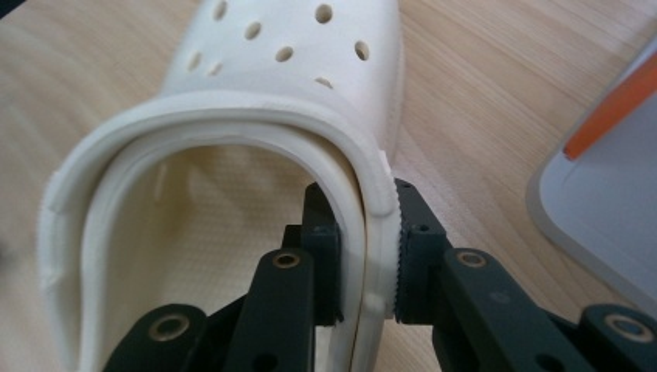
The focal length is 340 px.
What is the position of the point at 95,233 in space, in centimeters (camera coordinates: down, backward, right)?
(1.1, -7.5, -5.2)

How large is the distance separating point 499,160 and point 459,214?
0.035m

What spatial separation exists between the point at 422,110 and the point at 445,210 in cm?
5.4

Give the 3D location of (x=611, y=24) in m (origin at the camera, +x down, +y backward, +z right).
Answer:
(-0.087, -0.181, 0.153)

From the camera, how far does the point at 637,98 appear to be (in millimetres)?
132

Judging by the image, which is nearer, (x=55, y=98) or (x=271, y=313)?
(x=271, y=313)

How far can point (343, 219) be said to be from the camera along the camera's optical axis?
0.077 m

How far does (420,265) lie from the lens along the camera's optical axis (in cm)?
7.6

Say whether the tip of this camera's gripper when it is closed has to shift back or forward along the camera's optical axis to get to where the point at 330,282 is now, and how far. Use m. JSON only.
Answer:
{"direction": "back", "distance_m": 0.036}

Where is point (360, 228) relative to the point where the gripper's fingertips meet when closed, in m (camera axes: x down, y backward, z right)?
(0.003, 0.035, -0.001)

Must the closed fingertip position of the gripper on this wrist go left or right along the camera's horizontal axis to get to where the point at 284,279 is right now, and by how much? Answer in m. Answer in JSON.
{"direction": "left", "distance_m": 0.017}

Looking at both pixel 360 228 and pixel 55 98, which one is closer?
pixel 360 228

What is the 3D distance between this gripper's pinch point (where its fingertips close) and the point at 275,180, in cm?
6.3

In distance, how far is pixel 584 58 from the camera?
0.582ft

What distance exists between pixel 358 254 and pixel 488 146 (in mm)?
122

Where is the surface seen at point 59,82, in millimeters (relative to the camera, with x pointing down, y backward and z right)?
(-62, -203, -163)

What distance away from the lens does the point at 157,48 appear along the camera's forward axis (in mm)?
203

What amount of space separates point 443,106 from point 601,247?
0.095 meters

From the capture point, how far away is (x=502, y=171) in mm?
164

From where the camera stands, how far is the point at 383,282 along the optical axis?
0.079 m

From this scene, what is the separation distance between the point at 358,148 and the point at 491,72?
0.144 meters

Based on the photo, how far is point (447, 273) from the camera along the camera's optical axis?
0.069 m

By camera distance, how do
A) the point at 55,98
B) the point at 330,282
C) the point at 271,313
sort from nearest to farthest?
the point at 271,313 < the point at 330,282 < the point at 55,98

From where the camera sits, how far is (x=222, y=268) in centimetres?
14.7

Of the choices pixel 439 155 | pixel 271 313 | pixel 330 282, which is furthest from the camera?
pixel 439 155
